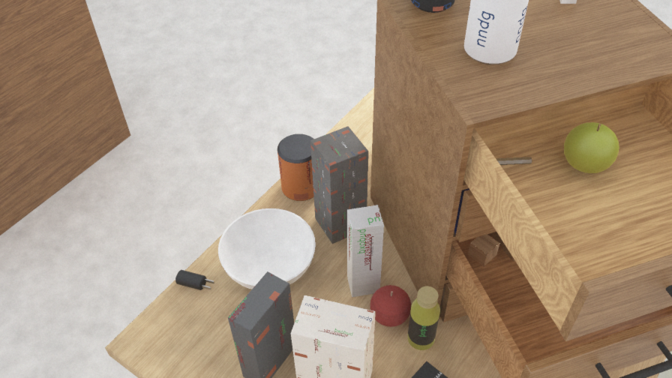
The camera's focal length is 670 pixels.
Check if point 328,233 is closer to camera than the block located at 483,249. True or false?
False.
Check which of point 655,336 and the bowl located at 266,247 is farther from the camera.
The bowl located at 266,247.
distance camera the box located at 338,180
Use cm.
107.2 cm.
